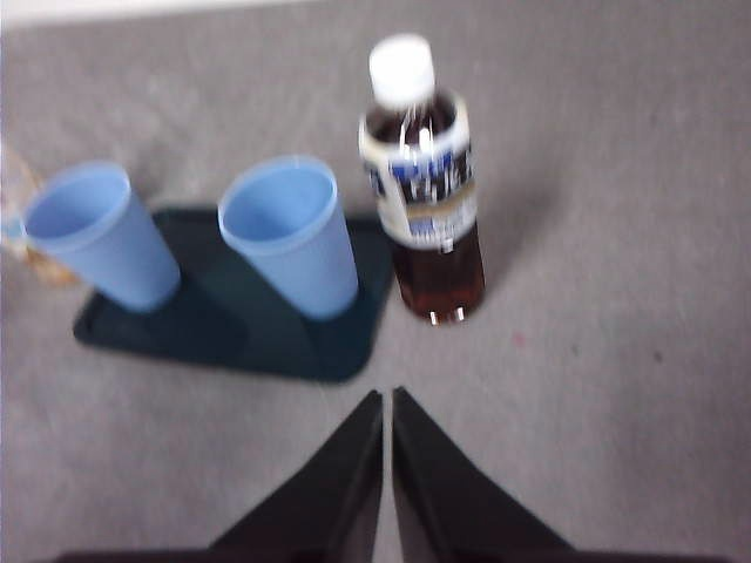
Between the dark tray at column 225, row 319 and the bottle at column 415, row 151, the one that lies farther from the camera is the dark tray.
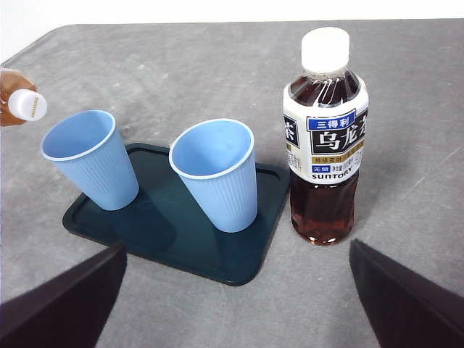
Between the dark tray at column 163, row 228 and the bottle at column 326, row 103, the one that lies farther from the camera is the dark tray.
